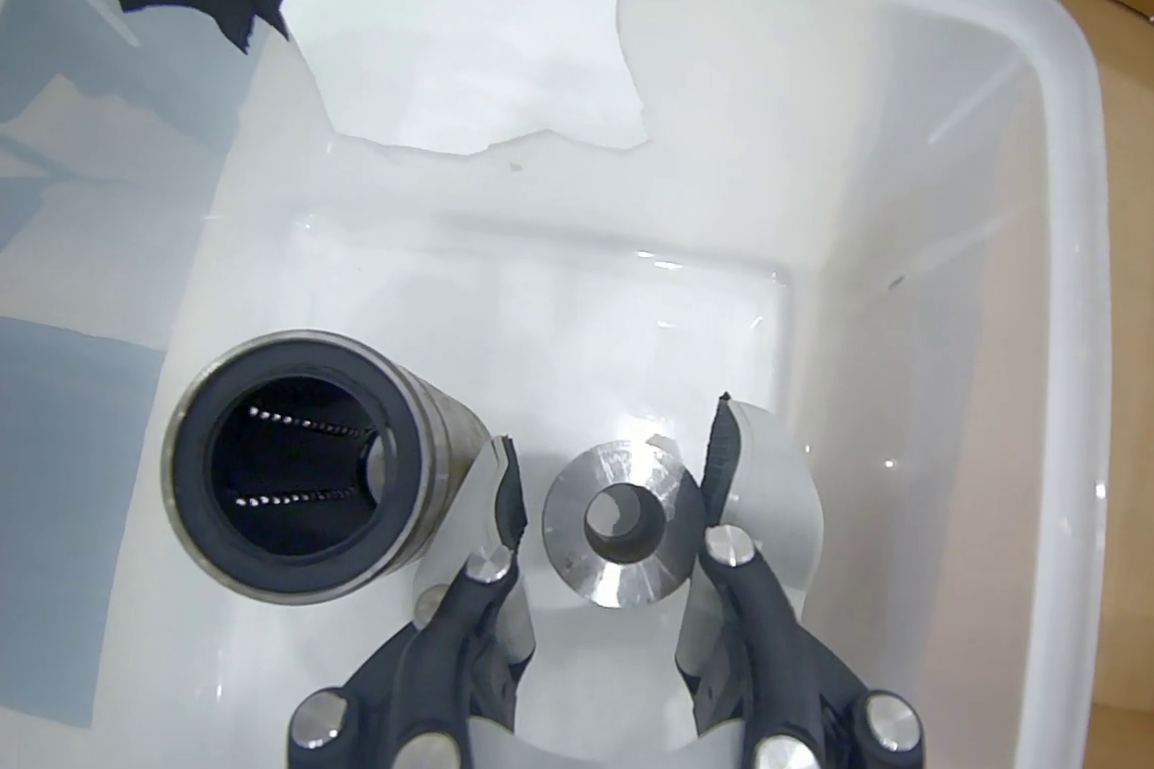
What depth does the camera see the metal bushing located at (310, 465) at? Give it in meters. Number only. 0.115
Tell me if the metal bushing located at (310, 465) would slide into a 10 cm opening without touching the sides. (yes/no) yes
